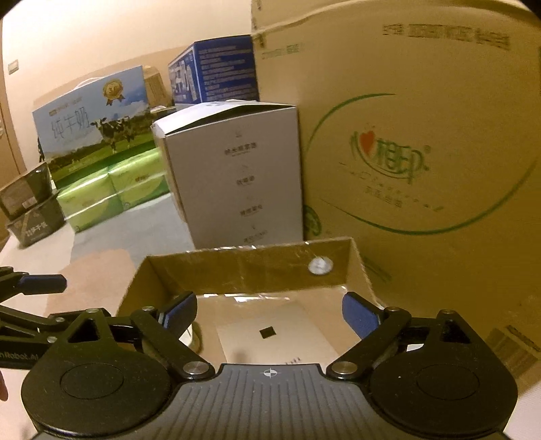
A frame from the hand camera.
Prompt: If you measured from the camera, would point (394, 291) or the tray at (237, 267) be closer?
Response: Looks like point (394, 291).

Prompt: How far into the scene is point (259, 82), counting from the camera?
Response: I'd say 0.266 meters.

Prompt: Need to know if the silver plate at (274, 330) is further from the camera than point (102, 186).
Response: Nope.

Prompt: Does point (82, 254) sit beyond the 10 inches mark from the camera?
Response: Yep.

